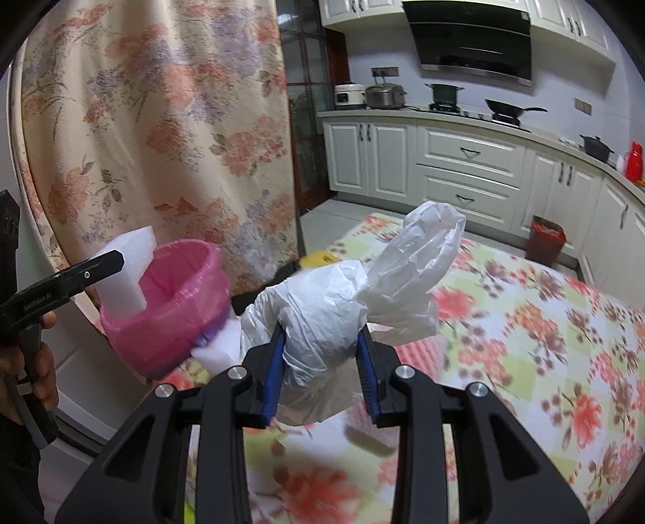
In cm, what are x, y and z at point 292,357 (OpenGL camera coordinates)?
(-1.2, -3.8, -9.7)

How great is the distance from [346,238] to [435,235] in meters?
0.390

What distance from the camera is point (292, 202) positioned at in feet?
2.356

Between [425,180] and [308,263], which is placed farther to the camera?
[425,180]

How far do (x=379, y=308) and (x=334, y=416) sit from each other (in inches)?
7.20

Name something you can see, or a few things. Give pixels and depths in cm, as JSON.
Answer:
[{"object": "crumpled white plastic bag", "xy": [343, 298], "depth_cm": 10.2}]

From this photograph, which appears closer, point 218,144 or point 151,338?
point 151,338

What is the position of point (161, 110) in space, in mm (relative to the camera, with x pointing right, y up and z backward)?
(-297, 289, -325)

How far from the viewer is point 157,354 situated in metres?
0.276

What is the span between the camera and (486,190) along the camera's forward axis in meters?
1.272

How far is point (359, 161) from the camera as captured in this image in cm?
175.8

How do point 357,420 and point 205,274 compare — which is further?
point 205,274

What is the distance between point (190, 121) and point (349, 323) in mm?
496

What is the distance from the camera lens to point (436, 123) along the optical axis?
1246 millimetres

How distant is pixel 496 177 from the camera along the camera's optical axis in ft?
3.894

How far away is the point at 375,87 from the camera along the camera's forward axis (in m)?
1.466

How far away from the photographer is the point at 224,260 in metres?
0.554

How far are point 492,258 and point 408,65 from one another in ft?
6.560
